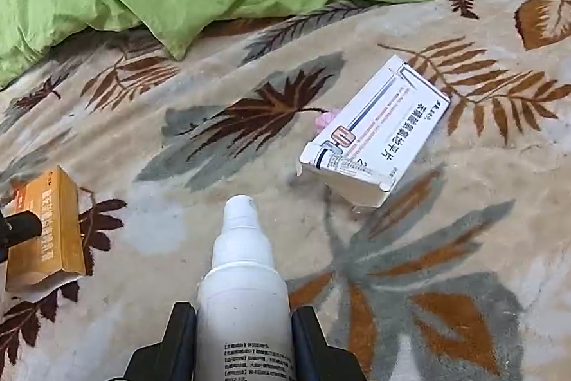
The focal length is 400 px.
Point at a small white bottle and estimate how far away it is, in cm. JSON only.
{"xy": [245, 378], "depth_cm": 9.3}
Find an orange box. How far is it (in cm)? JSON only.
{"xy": [52, 194], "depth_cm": 25.9}
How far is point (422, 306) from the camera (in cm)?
16.4
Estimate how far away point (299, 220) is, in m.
0.219
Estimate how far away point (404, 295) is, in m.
0.171
